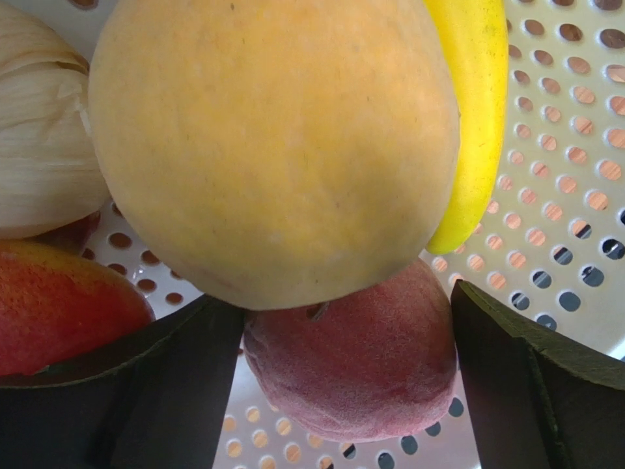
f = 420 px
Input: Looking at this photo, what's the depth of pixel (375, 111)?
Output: Relative to the camera, pixel (375, 111) sits at a depth of 7.2 centimeters.
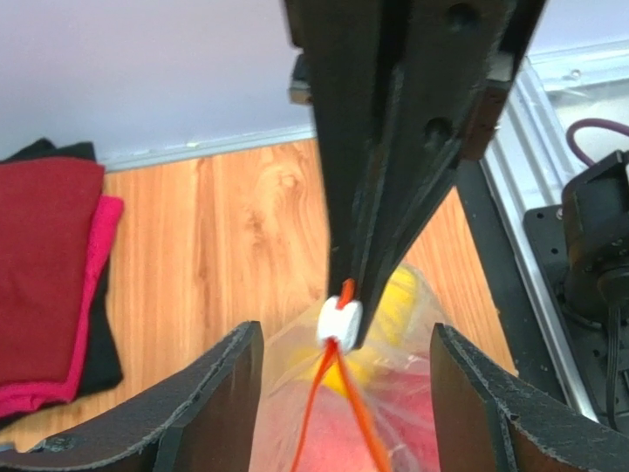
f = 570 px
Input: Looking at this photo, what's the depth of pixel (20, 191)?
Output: Relative to the camera, pixel (20, 191) sits at a depth of 57.3 centimeters.
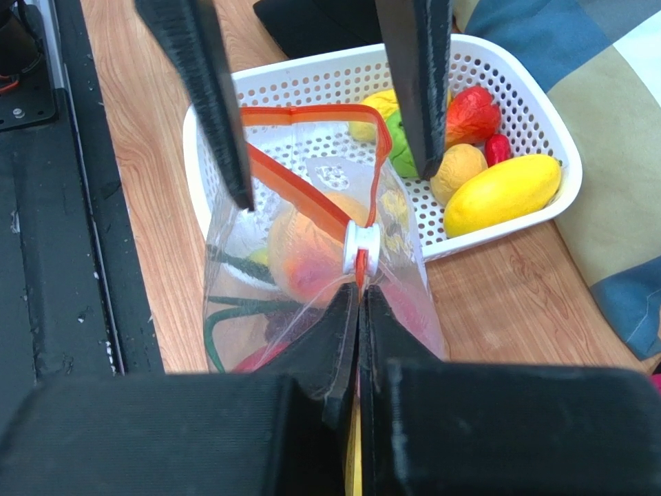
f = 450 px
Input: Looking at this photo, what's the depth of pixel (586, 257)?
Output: Relative to the camera, pixel (586, 257) sits at a depth of 42.3 centimeters.
